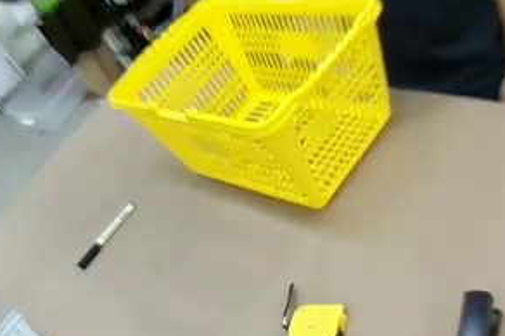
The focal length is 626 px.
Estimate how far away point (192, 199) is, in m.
0.96
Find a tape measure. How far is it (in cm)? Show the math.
Pixel: (317, 328)
Edge pixels: (287, 331), (345, 331)
Size in pixels = 345 - 287 = 58 px
Physical size ≈ 6.3 cm
Depth = focal length × physical size / size in pixels = 626 × 6.3 / 58 = 68.0 cm
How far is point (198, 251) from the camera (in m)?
0.88
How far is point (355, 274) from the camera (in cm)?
72.4
